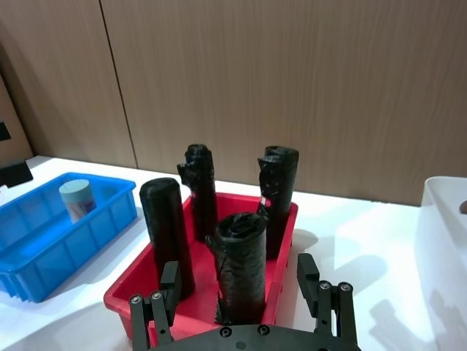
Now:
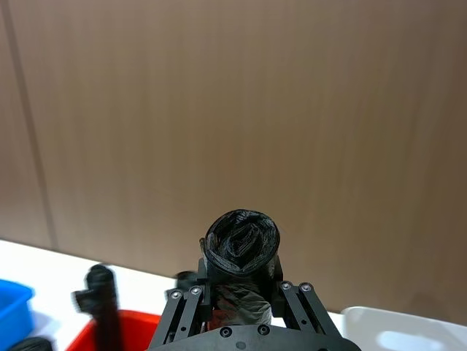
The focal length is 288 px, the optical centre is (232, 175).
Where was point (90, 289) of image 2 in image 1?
[191, 162]
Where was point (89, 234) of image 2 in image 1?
[167, 149]
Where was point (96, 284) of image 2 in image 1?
[197, 156]
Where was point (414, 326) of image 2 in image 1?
out of view
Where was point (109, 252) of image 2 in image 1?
hidden
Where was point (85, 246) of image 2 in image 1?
[164, 162]
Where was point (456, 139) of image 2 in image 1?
out of view
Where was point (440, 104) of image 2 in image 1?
out of view
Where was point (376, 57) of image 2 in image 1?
out of view
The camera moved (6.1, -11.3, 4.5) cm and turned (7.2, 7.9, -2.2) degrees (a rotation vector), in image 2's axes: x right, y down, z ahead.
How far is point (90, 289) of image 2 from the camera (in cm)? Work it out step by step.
Same point in image 1: (191, 162)
Lens distortion: small
Without the rotation = (191, 162) rotated by (-7.2, -7.9, 2.2) degrees = (149, 196)
Shift in y = 196 - 289 = -93 px
Pixels from centre = 196 - 175 = 21 px
Depth = (focal length * move down - pixels from centre * move ahead) / shift = (288 * (-11.3) - 21 * 4.5) / (-93) = (-3254.4 - 94.5) / (-93) = -3348.9 / (-93) = 36.0 cm
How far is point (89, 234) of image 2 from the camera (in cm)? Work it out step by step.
Same point in image 1: (167, 149)
Lens distortion: small
Without the rotation = (167, 149) rotated by (-7.2, -7.9, 2.2) degrees = (124, 182)
Shift in y = 182 - 234 = -52 px
Pixels from centre = 182 - 175 = 7 px
Depth = (focal length * move down - pixels from centre * move ahead) / shift = (288 * (-11.3) - 7 * 4.5) / (-52) = (-3254.4 - 31.5) / (-52) = -3285.9 / (-52) = 63.2 cm
